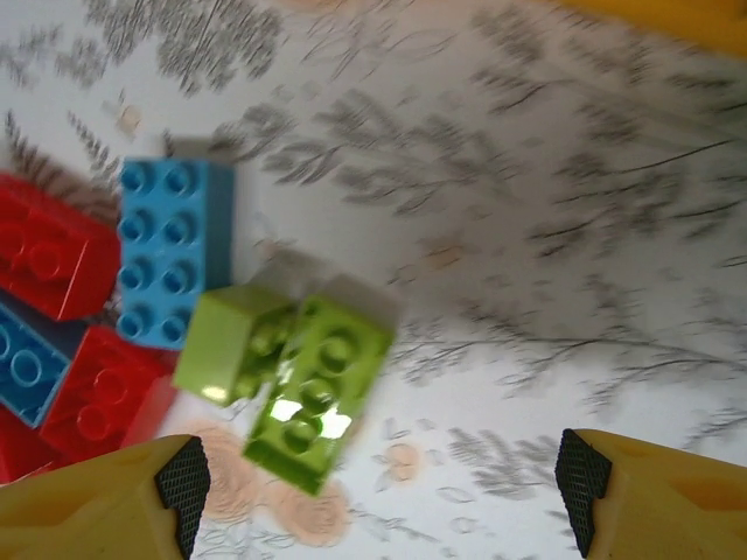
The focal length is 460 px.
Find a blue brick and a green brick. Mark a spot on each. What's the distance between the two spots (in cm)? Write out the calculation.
Blue brick: at (175, 228), depth ≈ 15.0 cm
Green brick: at (333, 356), depth ≈ 15.4 cm
Difference in the image plane ≈ 6.7 cm
Depth difference = 15.4 − 15.0 = 0.4 cm
Total distance = √(difference in the image plane² + depth difference²) = √(6.7² + 0.4²) = 6.7 cm
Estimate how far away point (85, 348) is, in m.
0.16
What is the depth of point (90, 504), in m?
0.06
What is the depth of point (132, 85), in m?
0.17
